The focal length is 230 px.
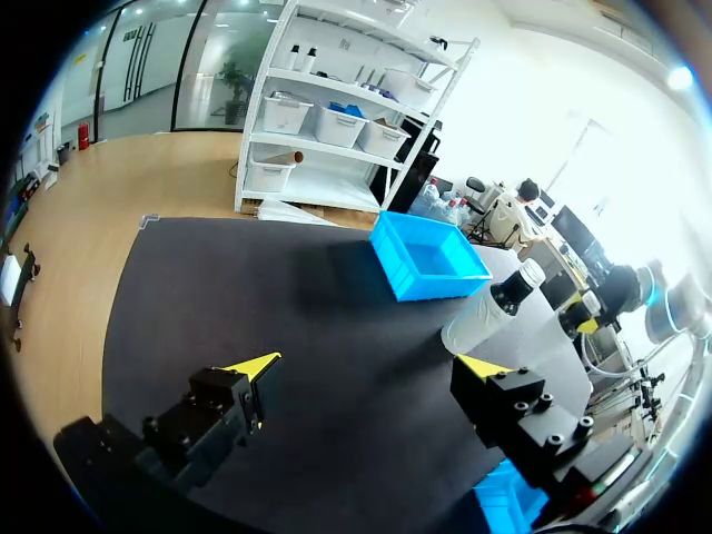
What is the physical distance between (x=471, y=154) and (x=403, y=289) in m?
2.290

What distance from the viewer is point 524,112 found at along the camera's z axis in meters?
1.650

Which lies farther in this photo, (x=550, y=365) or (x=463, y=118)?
(x=463, y=118)

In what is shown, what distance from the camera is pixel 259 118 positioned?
114.9cm

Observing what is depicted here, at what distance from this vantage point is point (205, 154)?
1736 mm

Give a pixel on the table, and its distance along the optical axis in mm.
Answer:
(279, 300), 311 mm

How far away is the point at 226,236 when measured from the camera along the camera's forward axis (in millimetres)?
343

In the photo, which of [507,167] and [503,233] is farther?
[507,167]

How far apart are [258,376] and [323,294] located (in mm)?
271

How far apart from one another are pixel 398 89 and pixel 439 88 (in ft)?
1.976

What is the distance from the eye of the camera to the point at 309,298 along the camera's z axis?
13.25 inches

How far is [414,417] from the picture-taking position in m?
0.267

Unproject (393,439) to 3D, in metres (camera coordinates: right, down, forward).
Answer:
(0.033, 0.210, 0.236)

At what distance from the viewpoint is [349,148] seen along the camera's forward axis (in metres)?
1.328

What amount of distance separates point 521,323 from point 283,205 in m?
1.451

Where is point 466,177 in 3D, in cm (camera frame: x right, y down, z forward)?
(108.3, -101.6, 222.3)

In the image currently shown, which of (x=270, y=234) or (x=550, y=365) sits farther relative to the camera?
(x=550, y=365)

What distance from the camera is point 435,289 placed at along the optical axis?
408mm
